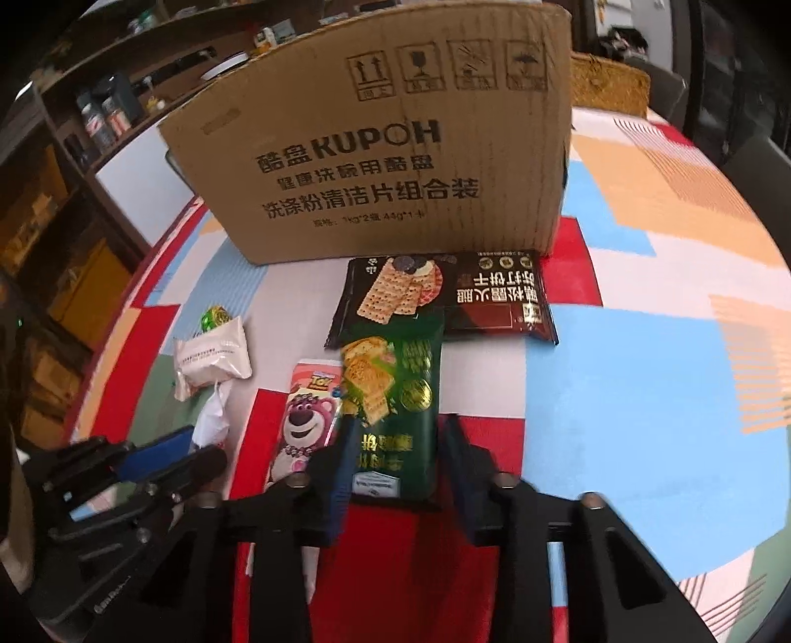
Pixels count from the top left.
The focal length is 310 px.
I want to know how far the big KUPOH cardboard box is from the camera.
Options: 21 centimeters | 11 centimeters | 6 centimeters
Answer: 11 centimeters
I'm curious how wide the green cracker packet @ (391,365) is.
Options: 2 centimeters | 4 centimeters
Answer: 4 centimeters
Tell me the distance from the camera to the green cracker packet @ (391,365).
Options: 13 centimeters | 56 centimeters | 27 centimeters | 115 centimeters
Answer: 13 centimeters
How far are the big KUPOH cardboard box @ (418,128) and the green cracker packet @ (391,365) from each other?
Options: 72 centimeters | 21 centimeters | 38 centimeters | 11 centimeters
Answer: 11 centimeters
